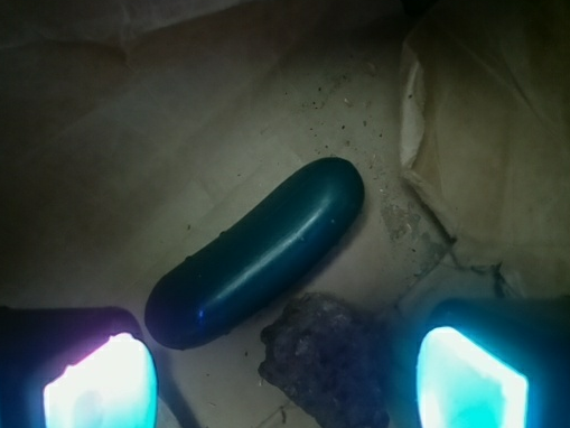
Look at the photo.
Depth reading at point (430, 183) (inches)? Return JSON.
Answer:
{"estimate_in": 4.3}
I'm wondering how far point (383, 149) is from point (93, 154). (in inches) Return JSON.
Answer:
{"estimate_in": 3.5}
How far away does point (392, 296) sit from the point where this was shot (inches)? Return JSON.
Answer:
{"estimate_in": 4.6}
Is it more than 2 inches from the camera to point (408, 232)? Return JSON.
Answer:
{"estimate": true}
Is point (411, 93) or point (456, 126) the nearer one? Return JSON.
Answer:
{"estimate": "point (411, 93)"}
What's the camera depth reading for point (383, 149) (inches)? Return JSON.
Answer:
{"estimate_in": 4.7}
